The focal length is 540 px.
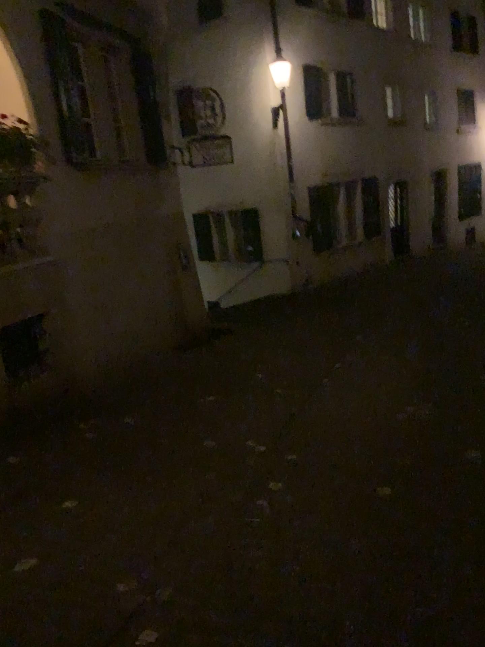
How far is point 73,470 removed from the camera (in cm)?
396

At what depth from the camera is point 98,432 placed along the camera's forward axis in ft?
15.5

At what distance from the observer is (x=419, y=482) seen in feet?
11.1

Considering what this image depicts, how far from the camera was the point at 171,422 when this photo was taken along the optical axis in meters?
4.93

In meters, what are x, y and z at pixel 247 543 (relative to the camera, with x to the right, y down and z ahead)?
(0.03, 1.21, 2.88)

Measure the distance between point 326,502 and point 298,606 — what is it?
0.97 meters

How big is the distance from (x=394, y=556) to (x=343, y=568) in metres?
0.27

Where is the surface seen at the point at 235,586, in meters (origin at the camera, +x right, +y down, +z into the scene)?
(-0.03, 1.26, 2.51)

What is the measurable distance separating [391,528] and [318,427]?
172 centimetres

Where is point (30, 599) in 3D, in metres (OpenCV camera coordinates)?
(-0.99, 1.32, 2.52)

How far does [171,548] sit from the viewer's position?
2895mm

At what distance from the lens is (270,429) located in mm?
4625

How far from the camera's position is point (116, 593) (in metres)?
2.54

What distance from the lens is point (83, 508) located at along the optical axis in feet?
11.1

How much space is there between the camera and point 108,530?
3.11 meters
